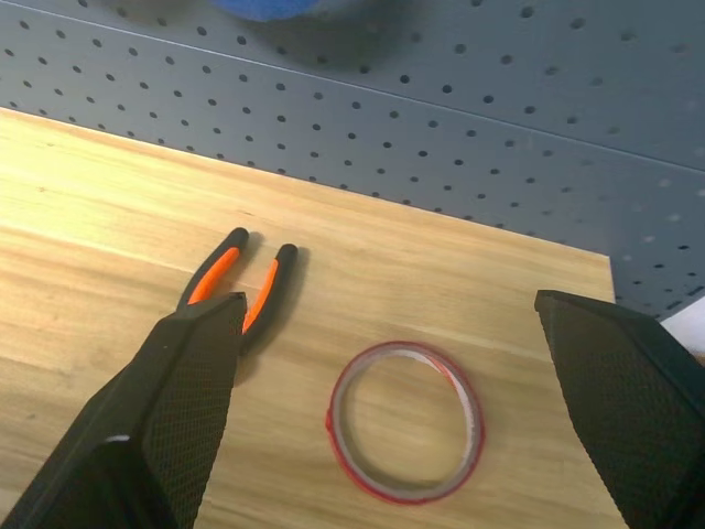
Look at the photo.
Along the camera's viewing axis, the surface at x=508, y=126 is 24.9 centimeters out.
Along the camera's viewing axis, the surface at x=447, y=289 is 28.1 centimeters out.
Along the camera's viewing axis, the surface at x=193, y=15 is 23.8 centimeters out.
Along the camera's viewing axis, the surface at x=120, y=209 is 28.4 centimeters out.
Along the camera's viewing axis, the surface at x=447, y=197 is 30.6 centimeters out.
Along the camera's viewing axis, the surface at x=416, y=270 is 28.6 centimeters out.
The depth of the surface at x=50, y=146 is 30.6 centimeters.
